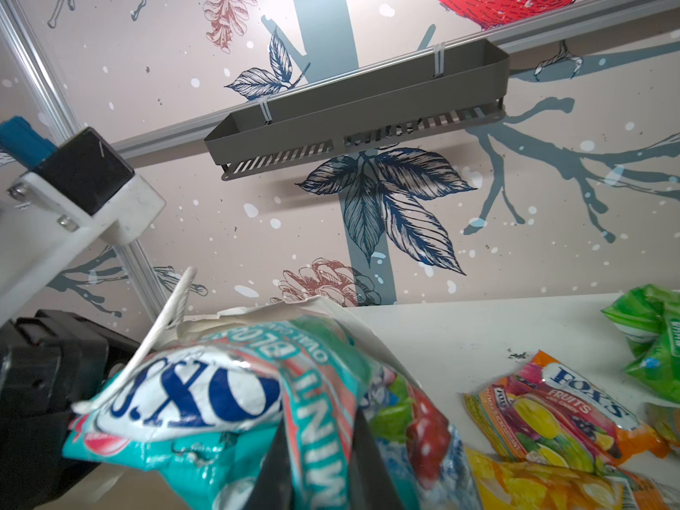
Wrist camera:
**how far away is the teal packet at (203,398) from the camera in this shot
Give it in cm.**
About 8.0 cm.

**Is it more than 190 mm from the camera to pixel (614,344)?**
Yes.

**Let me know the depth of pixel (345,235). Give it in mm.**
About 610 mm.

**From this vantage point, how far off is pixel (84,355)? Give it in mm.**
About 100 mm.

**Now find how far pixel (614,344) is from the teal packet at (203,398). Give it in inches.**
About 22.9 in.

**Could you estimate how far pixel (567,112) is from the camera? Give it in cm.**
About 45.8 cm.

